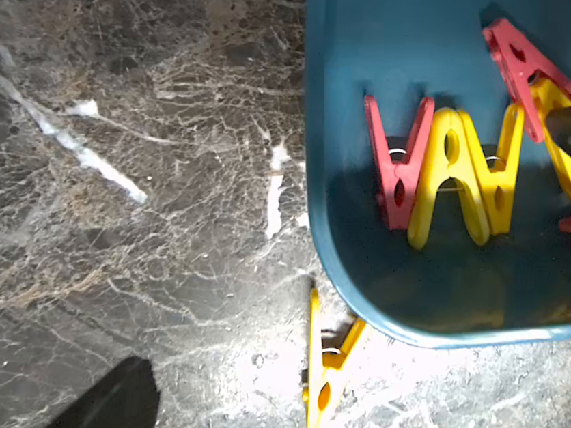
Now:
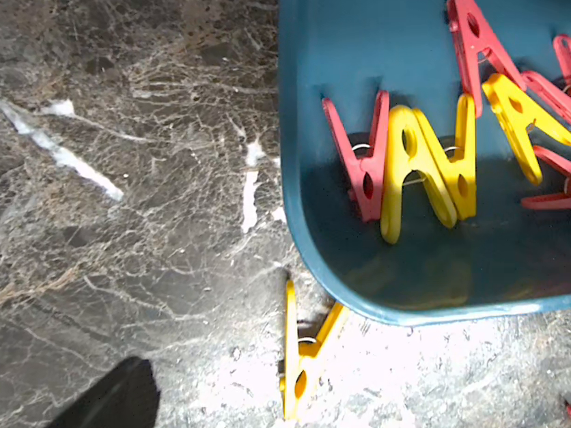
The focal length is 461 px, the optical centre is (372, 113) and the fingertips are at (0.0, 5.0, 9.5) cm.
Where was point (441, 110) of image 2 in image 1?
[488, 116]
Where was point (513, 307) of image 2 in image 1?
[550, 331]
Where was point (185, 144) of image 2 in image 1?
[209, 146]
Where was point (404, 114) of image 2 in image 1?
[449, 117]
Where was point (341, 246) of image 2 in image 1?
[365, 255]
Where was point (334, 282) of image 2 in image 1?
[355, 295]
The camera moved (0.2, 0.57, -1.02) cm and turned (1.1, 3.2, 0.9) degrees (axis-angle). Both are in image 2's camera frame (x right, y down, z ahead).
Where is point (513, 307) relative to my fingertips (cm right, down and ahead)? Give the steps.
In image 1: (550, 331)
Lens distortion: small
Corrected for the turn = (550, 331) rotated by (-1.1, -3.2, -0.9) degrees = (526, 335)
Shift in y = 335 - 307 = 28 px
Pixels from centre = 335 - 113 = 222 px
Depth = (focal length * move down - pixels from centre * move ahead) / shift = (461 * 0.57 - 222 * (-1.02)) / 28 = (262.77 - (-226.44)) / 28 = 489.21 / 28 = 17.5 cm
Right of the camera ~ 5.4 cm
Down from the camera ~ 6.9 cm
Offset = (right, down, depth) - fingertips = (5.4, 6.9, 17.5) - (0.0, 5.0, 9.5) = (5.4, 1.9, 8.0) cm
Between the fingers? no
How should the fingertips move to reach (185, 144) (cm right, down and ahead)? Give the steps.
In image 1: (209, 146)
Lens distortion: small
Corrected for the turn = (209, 146) rotated by (-1.1, -3.2, -0.9) degrees = (180, 159)
Shift in y = 159 - 144 = 15 px
Pixels from centre = 159 - 113 = 46 px
Depth = (focal length * move down - pixels from centre * move ahead) / shift = (461 * 0.57 - 46 * (-1.02)) / 15 = (262.77 - (-46.92)) / 15 = 309.69 / 15 = 20.6 cm
Right of the camera = (x - centre x) * depth / focal length = (185 - 372) * 20.6 / 461 = -8.4 cm
Down from the camera = (y - centre y) * depth / focal length = (144 - 113) * 20.6 / 461 = 1.4 cm
Offset = (right, down, depth) - fingertips = (-8.4, 1.4, 20.6) - (0.0, 5.0, 9.5) = (-8.4, -3.6, 11.1) cm
Between the fingers? no
